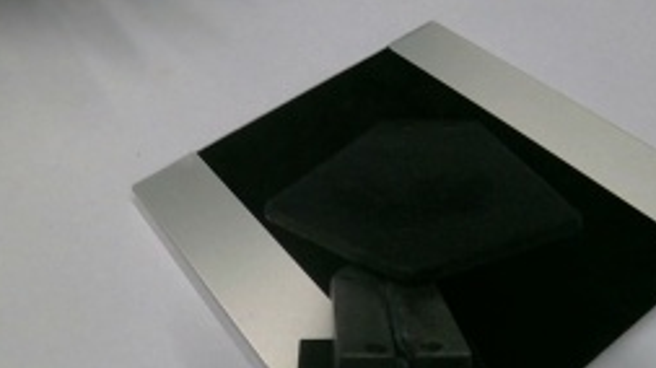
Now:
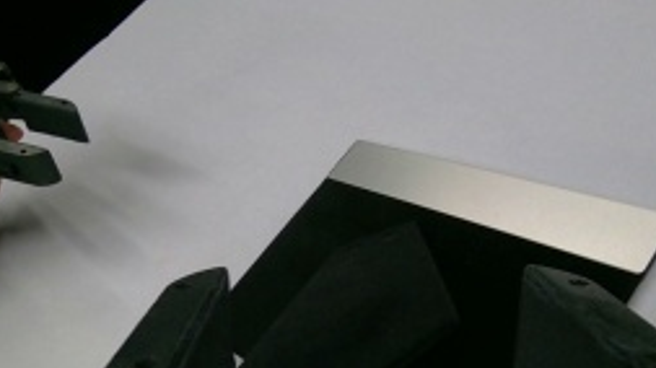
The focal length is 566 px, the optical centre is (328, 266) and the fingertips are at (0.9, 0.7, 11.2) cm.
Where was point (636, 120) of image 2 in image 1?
out of view
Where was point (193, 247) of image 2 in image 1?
[208, 67]
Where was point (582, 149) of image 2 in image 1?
out of view
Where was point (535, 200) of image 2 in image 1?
[615, 147]
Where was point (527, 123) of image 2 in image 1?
[624, 69]
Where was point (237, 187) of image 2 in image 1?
[279, 23]
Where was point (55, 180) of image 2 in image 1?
out of view
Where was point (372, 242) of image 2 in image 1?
[429, 126]
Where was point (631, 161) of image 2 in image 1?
out of view
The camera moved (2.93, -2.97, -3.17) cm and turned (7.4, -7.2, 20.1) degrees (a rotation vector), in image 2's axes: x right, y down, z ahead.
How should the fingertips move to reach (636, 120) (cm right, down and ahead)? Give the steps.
In image 1: out of view, so can't triangulate
Depth by eye ≈ 24.0 cm
Right of the camera ≈ 13.2 cm
Down from the camera ≈ -6.3 cm
From the fingertips = (right, down, depth) - fingertips = (13.2, -6.3, 24.0) - (0.9, 0.7, 11.2) = (12.3, -7.0, 12.8) cm
Between the fingers? no
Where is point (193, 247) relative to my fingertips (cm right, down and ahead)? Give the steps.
In image 1: (208, 67)
Lens distortion: small
Corrected for the turn = (208, 67) rotated by (-7.4, 7.2, -20.1) degrees = (237, 186)
Parallax in y = 186 - 247 = -61 px
Pixels from centre = 186 - 266 = -80 px
Depth = (focal length · move down - pixels from centre · move ahead) / parallax = (566 · (-2.97) - (-80) · (-3.17)) / (-61) = (-1681.02 - 253.6) / (-61) = -1934.62 / (-61) = 31.7 cm
Right of the camera = (x - centre x) · depth / focal length = (193 - 328) · 31.7 / 566 = -7.6 cm
Down from the camera = (y - centre y) · depth / focal length = (247 - 266) · 31.7 / 566 = -1.1 cm
From the fingertips = (right, down, depth) - fingertips = (-7.6, -1.1, 31.7) - (0.9, 0.7, 11.2) = (-8.5, -1.8, 20.5) cm
Between the fingers? no
